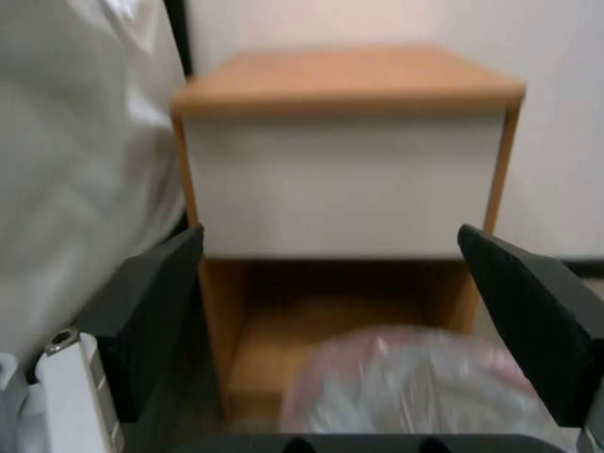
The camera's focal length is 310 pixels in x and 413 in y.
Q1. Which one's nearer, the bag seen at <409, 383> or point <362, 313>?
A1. the bag seen at <409, 383>

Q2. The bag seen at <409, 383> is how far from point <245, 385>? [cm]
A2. 36.9 centimeters

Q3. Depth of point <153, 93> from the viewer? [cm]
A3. 43.2 centimeters

